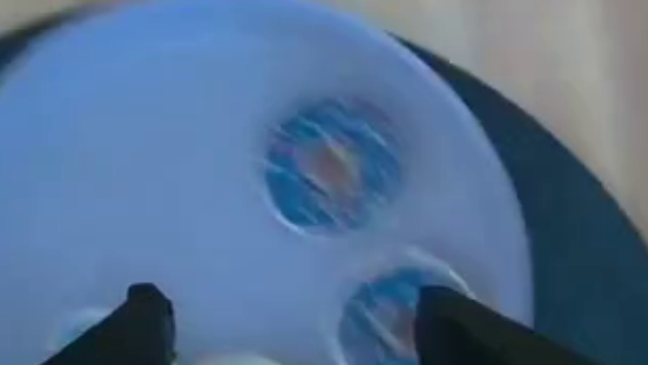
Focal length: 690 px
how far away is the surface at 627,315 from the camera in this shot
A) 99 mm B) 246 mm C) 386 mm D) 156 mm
B
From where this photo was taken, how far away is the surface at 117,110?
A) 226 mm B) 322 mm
A
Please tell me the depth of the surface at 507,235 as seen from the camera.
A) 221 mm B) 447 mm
A
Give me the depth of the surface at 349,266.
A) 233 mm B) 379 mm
A
